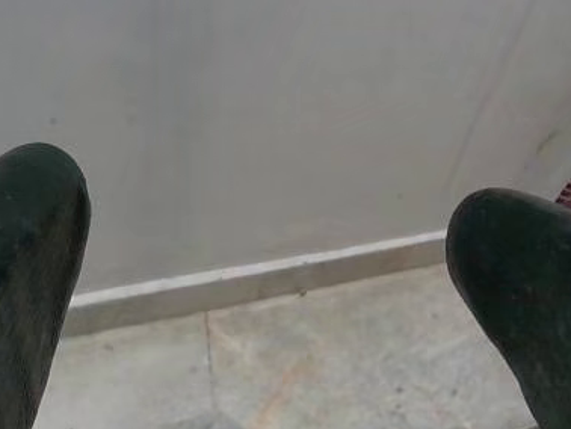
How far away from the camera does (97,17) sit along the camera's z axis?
0.576m

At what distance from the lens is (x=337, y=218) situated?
96.7 centimetres

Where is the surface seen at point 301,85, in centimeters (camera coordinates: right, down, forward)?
(1.8, -15.8, 74.1)

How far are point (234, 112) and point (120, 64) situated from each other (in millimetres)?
161

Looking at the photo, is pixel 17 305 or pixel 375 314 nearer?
pixel 17 305

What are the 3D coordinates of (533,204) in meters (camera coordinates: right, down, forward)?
(0.037, -0.002, 0.094)

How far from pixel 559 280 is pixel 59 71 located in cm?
60.9

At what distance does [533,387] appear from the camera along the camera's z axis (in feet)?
0.288

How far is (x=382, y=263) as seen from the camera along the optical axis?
1092 mm

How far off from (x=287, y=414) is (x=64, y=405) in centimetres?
31.7

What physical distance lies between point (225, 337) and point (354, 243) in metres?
0.259

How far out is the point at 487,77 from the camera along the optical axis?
85.9cm

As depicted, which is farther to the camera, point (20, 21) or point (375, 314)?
point (375, 314)

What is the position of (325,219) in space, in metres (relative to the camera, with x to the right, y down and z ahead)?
(0.059, 0.007, 0.959)

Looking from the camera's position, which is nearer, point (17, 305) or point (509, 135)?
point (17, 305)

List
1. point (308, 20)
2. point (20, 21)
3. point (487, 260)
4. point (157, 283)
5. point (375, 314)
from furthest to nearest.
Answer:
point (375, 314) > point (157, 283) > point (308, 20) > point (20, 21) > point (487, 260)

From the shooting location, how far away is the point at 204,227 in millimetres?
867

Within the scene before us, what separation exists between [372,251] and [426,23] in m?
0.428

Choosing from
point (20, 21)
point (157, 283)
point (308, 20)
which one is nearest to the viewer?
point (20, 21)

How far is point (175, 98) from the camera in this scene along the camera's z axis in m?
0.684

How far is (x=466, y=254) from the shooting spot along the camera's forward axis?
0.104m

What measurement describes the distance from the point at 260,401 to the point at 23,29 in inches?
24.18

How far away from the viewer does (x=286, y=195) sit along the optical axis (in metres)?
0.882
